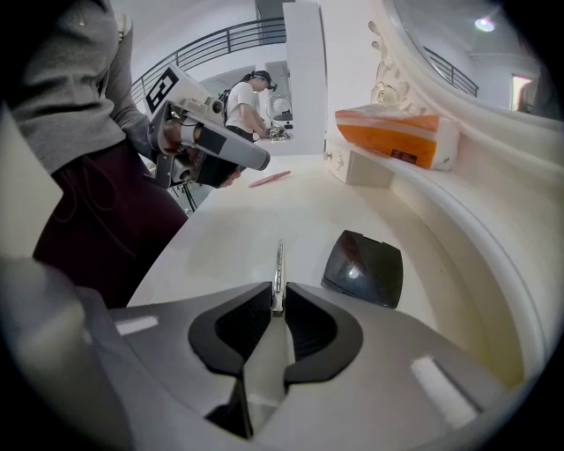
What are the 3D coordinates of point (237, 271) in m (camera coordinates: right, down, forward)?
(-0.046, 0.052, 0.129)

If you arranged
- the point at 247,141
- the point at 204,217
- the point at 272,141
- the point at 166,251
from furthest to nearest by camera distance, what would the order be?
the point at 272,141
the point at 204,217
the point at 166,251
the point at 247,141

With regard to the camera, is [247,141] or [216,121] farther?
[216,121]

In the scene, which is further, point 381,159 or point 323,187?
point 323,187

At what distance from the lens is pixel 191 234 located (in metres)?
0.18

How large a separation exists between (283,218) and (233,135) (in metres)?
0.12

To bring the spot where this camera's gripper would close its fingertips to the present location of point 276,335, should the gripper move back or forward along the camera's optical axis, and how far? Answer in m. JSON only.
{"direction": "back", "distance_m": 0.024}

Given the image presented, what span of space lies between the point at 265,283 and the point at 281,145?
1.12m

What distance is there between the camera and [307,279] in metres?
0.12

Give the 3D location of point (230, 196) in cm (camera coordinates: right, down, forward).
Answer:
(-10.4, -5.0, 25.7)

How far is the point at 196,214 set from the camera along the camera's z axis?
0.22m

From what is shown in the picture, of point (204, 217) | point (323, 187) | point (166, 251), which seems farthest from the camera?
point (323, 187)

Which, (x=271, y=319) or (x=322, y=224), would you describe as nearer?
(x=271, y=319)

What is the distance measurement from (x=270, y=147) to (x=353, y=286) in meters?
1.16

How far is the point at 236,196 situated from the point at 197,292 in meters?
0.19

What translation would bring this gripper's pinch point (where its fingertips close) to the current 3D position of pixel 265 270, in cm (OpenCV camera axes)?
(-0.9, -0.3, 2.1)

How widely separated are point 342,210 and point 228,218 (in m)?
0.18

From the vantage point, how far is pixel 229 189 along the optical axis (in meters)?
0.29

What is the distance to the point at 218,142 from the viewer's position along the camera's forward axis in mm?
117

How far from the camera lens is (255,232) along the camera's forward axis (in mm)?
171

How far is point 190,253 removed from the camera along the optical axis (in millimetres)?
150

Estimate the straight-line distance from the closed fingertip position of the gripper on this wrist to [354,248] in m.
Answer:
0.08

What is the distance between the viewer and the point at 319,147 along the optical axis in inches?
37.60

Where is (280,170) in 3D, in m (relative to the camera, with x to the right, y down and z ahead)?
(-0.003, -0.144, 0.360)

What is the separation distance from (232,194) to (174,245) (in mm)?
149

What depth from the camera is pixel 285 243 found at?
0.15 metres

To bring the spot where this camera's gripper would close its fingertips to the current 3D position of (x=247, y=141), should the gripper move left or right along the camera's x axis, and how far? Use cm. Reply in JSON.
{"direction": "left", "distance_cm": 2.8}
